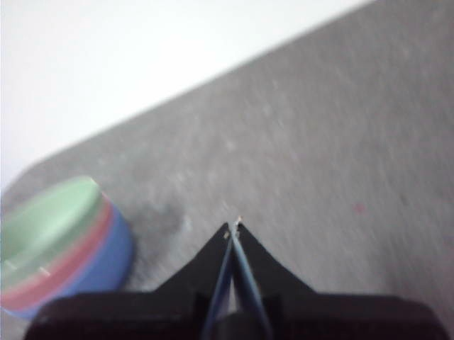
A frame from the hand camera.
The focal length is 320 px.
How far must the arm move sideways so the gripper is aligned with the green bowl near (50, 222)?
9.2 in to the left

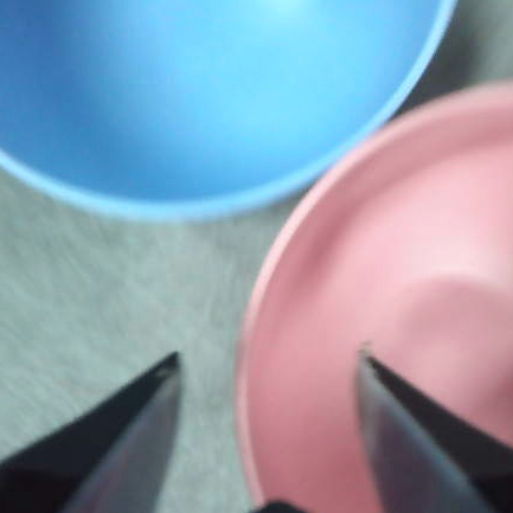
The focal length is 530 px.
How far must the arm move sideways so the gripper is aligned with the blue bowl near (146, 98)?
1.8 in to the left

